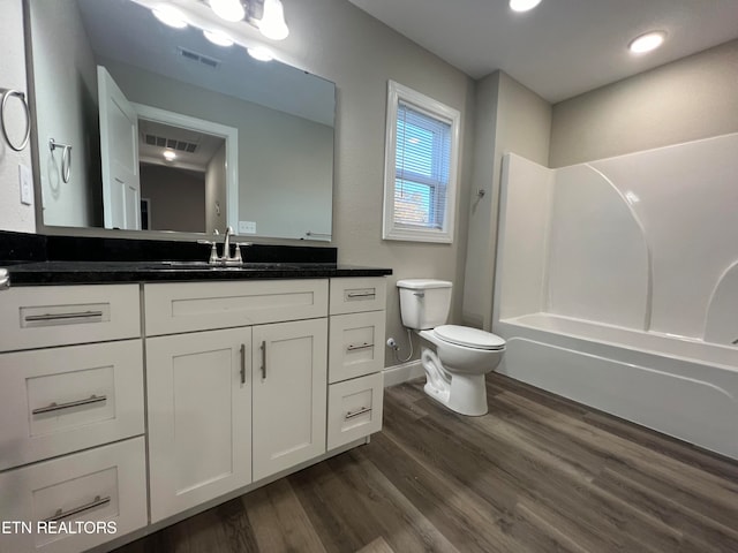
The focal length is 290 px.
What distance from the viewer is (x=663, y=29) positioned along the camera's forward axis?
5.87 ft

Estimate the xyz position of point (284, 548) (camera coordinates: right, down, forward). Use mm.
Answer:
(-275, 886, 931)

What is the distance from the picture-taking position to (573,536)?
1009mm

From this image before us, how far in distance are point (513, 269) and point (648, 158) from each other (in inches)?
49.0

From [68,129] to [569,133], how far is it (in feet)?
11.4

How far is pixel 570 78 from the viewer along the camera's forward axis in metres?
2.33

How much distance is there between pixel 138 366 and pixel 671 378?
246 cm

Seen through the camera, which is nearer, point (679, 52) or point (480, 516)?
point (480, 516)

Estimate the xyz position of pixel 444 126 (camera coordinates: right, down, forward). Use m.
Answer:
(0.59, -1.18, 2.25)

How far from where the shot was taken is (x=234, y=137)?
4.76ft

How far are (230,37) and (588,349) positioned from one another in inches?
107

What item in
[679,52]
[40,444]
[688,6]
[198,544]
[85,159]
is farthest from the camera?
[679,52]

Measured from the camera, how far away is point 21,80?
979 millimetres

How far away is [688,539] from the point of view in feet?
3.32

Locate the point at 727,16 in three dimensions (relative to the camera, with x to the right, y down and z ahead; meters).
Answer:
(2.09, -1.52, 1.68)

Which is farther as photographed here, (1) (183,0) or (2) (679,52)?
(2) (679,52)

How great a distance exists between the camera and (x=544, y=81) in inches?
93.0

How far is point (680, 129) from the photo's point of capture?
6.85 feet

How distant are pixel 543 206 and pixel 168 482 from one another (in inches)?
124

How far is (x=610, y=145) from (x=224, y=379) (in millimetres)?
3256

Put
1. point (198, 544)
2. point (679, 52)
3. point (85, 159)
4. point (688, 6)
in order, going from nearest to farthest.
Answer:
point (198, 544) < point (85, 159) < point (688, 6) < point (679, 52)

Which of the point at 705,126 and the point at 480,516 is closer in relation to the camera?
the point at 480,516

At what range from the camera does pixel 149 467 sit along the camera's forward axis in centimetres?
86
